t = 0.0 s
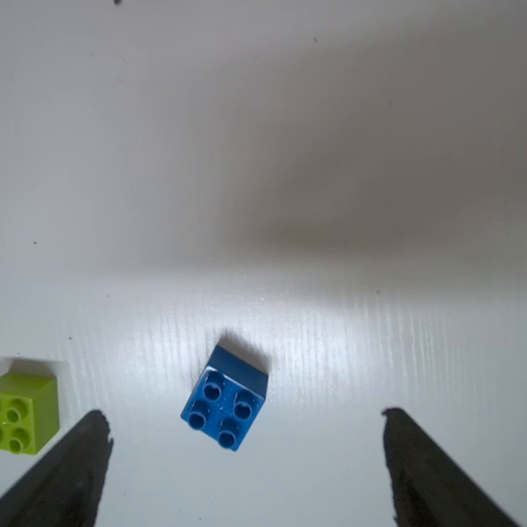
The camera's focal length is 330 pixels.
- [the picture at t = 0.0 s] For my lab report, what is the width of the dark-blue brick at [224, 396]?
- 0.031 m.
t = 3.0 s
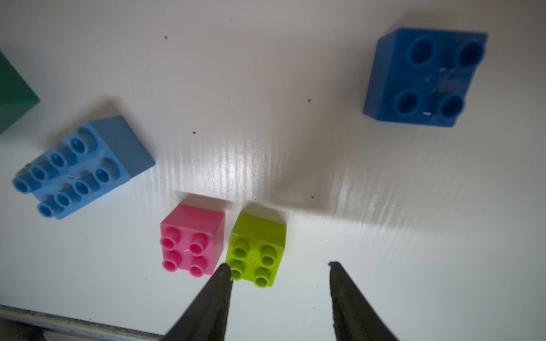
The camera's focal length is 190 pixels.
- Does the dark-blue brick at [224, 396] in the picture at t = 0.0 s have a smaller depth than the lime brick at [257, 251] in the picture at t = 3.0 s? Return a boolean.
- False
